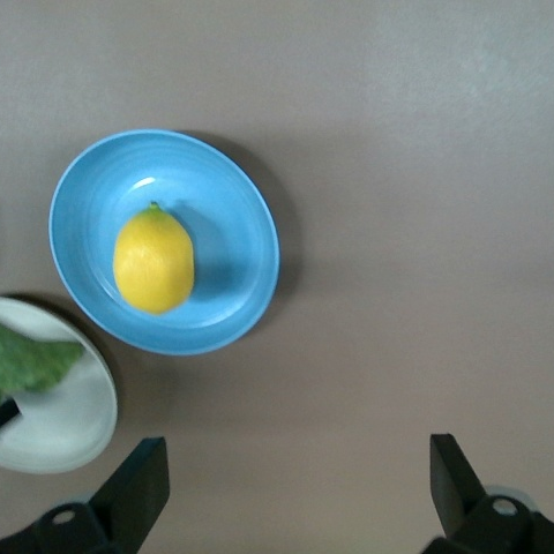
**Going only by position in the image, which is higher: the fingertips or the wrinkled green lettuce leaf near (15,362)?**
The wrinkled green lettuce leaf near (15,362).

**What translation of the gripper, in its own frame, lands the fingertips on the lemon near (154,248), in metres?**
0.122m to the left, then 0.062m up, then 0.189m forward.

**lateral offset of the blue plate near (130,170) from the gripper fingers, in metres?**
0.154m to the left.

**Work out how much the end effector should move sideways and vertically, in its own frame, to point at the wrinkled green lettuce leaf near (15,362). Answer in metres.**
0.286m to the left, then 0.050m down.

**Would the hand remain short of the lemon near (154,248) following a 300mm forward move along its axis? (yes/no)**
No.

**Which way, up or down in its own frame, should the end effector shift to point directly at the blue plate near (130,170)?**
Up.

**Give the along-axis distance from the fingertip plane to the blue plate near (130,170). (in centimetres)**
22.8cm.

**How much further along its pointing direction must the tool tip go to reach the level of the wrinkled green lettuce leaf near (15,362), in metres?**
0.257m.

